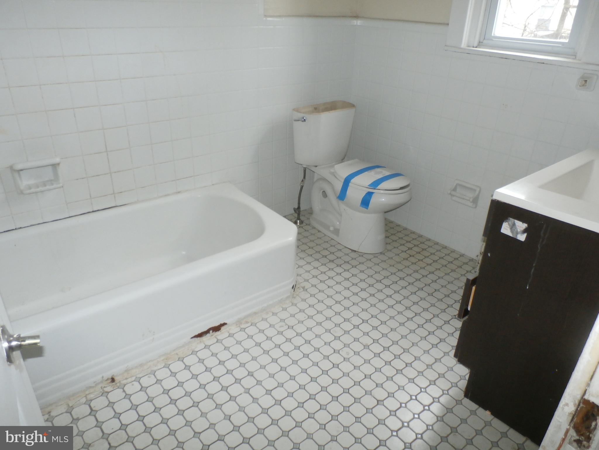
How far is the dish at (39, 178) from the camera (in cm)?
190.6
